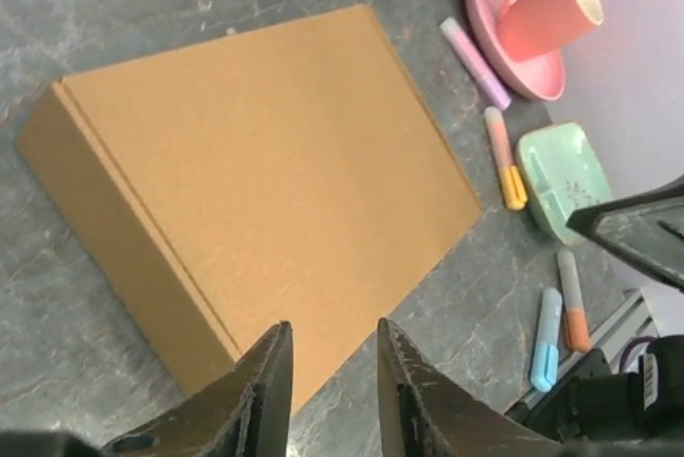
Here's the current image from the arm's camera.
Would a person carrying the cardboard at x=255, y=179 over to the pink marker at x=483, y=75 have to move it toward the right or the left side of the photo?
Right.

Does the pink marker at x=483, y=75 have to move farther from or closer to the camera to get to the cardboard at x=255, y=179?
Closer.

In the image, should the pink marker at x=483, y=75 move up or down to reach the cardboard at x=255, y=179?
Down.

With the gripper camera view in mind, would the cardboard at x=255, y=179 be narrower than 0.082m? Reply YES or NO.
NO.

